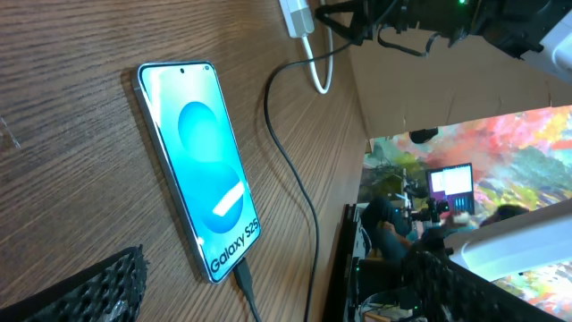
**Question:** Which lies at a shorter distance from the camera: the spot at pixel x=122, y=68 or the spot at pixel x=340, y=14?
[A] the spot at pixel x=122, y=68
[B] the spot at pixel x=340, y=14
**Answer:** [A]

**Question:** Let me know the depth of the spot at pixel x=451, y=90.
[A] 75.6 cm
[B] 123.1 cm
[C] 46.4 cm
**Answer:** [A]

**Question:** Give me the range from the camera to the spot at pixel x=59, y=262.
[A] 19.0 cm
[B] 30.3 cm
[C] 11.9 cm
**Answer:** [C]

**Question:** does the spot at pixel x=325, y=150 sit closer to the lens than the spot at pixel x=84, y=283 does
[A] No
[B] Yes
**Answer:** [A]

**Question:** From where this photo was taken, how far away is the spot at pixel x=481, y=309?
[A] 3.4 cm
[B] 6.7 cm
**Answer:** [B]

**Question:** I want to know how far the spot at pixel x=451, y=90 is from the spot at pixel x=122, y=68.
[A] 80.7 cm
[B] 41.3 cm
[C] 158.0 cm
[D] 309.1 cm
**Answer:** [A]

